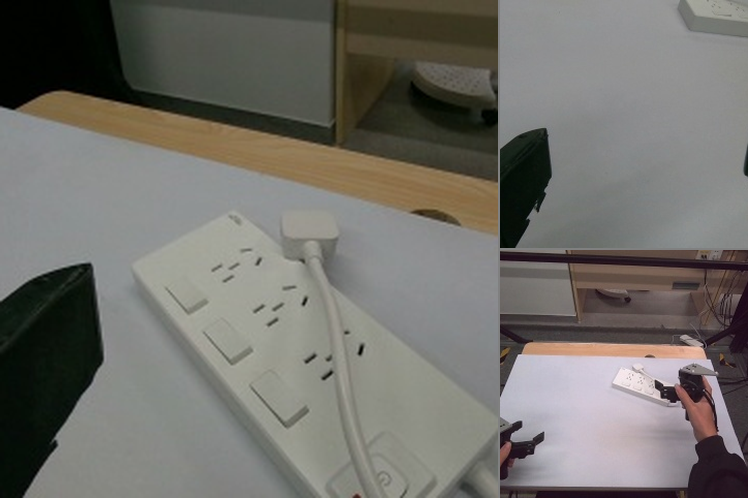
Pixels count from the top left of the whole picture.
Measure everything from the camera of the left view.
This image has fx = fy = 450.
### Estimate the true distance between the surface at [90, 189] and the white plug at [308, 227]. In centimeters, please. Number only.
22.5

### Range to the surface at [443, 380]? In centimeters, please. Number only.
21.3

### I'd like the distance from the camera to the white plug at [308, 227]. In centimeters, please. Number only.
28.3

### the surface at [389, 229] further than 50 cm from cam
No.

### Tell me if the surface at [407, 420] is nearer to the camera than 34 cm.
Yes.

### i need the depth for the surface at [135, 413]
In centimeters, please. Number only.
24.7

